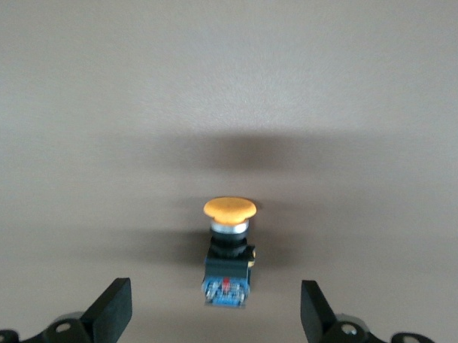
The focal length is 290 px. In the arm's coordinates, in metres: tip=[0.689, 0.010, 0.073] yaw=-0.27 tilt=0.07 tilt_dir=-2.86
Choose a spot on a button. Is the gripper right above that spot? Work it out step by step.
Button: pixel (229, 226)
Spot straight below the gripper: (227, 251)
Error right in the picture ~ 0.002 m
Error up in the picture ~ 0.020 m
Picture right, in the arm's axes = (cos(yaw), sin(yaw)) = (cos(-0.27), sin(-0.27)) = (0.964, -0.267)
Picture up, in the arm's axes = (-sin(yaw), cos(yaw)) = (0.267, 0.964)
Move = error right * picture right + error up * picture up = 0.002 * (0.964, -0.267) + 0.020 * (0.267, 0.964) = (0.007, 0.019) m
Target = tip + move = (0.689, 0.010) + (0.007, 0.019) = (0.696, 0.029) m
Distance to move = sqrt(0.007**2 + 0.019**2) = 0.02025 m
Lined up (within 0.02 m)? 0.02025 >= 0.02, so no
